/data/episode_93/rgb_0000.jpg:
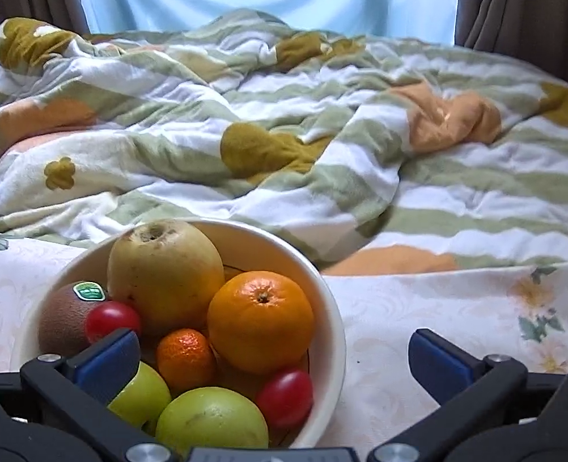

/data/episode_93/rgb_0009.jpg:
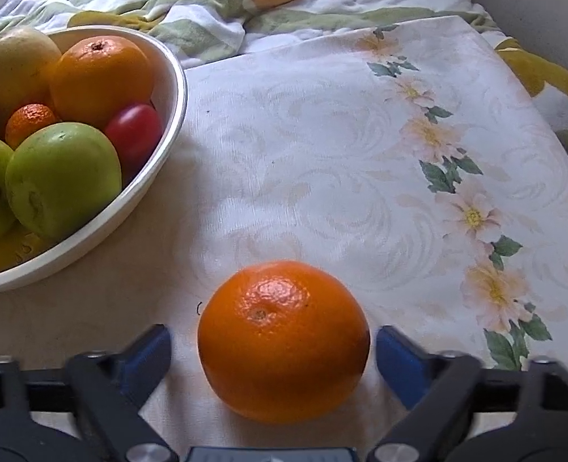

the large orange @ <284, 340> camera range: 0.121 m
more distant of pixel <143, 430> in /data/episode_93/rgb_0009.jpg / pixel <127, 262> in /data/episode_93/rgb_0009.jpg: Pixel <127, 262> in /data/episode_93/rgb_0009.jpg
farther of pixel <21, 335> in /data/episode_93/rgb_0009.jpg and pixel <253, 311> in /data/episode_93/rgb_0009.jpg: Pixel <21, 335> in /data/episode_93/rgb_0009.jpg
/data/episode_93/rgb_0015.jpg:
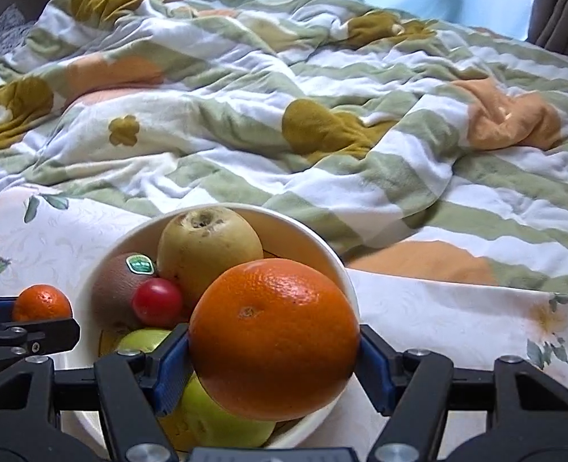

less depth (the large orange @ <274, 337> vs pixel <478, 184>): The large orange @ <274, 337>
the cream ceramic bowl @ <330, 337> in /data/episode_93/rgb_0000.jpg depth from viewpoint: 0.218 m
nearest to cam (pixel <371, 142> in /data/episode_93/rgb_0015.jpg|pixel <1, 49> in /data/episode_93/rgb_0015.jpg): Pixel <371, 142> in /data/episode_93/rgb_0015.jpg
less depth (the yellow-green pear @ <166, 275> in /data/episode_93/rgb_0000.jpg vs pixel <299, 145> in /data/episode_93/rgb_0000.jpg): The yellow-green pear @ <166, 275> in /data/episode_93/rgb_0000.jpg
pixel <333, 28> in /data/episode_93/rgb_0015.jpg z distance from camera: 0.933 m
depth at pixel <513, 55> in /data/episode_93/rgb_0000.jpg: 1.071 m
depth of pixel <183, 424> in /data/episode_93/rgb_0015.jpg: 0.219 m
